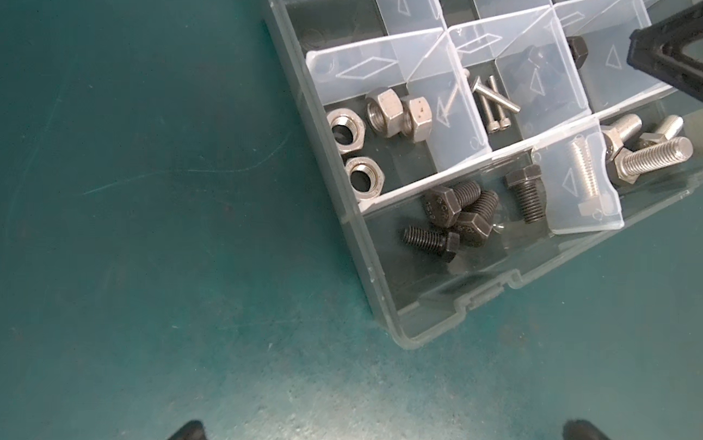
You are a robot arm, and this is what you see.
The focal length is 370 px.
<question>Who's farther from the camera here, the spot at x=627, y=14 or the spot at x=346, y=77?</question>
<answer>Out of the spot at x=627, y=14 and the spot at x=346, y=77, the one further from the camera is the spot at x=627, y=14.</answer>
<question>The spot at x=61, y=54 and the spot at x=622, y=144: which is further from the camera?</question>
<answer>Of the spot at x=61, y=54 and the spot at x=622, y=144, the one with the larger depth is the spot at x=622, y=144.</answer>
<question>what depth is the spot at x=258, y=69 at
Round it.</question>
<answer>Judging by eye, the spot at x=258, y=69 is 22 centimeters from the camera.</answer>
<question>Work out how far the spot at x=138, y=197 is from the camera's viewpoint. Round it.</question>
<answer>In camera coordinates, the spot at x=138, y=197 has a depth of 19 centimeters.</answer>
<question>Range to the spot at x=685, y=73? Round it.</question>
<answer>The spot at x=685, y=73 sits 18 centimeters from the camera.</answer>
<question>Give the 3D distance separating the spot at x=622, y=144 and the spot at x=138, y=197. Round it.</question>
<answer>The 3D distance between the spot at x=622, y=144 and the spot at x=138, y=197 comes to 30 centimeters.</answer>
